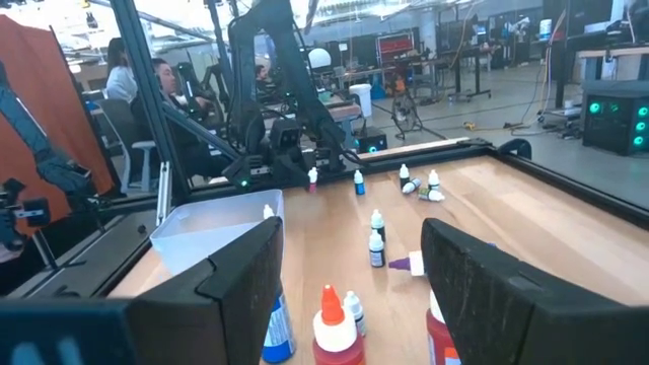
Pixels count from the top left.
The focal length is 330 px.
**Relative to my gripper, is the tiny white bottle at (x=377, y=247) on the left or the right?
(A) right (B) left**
A

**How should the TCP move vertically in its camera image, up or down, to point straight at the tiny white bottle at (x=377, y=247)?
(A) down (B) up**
A

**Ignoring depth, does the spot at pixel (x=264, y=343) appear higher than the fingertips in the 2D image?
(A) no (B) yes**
A

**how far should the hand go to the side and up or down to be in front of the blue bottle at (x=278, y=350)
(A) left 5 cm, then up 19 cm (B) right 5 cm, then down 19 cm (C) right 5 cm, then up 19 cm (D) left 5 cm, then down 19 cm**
D

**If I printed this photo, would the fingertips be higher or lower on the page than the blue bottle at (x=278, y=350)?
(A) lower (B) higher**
B

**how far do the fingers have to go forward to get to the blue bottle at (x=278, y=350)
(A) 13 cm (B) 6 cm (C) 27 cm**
A

